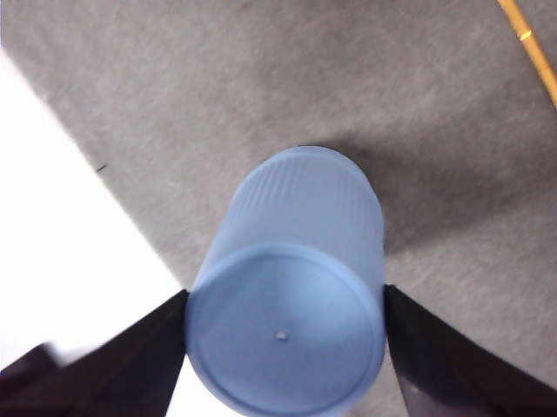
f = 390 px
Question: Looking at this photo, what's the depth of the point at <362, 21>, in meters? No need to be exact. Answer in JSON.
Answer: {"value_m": 0.22}

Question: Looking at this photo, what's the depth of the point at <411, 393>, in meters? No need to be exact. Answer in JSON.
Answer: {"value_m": 0.10}

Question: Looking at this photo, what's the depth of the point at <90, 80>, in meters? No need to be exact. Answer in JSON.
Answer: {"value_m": 0.25}

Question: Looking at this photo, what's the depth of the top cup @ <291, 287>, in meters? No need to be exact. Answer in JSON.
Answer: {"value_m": 0.11}

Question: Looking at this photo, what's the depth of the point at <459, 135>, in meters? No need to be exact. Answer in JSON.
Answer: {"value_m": 0.23}

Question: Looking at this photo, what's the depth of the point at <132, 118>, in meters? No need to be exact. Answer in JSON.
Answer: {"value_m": 0.26}

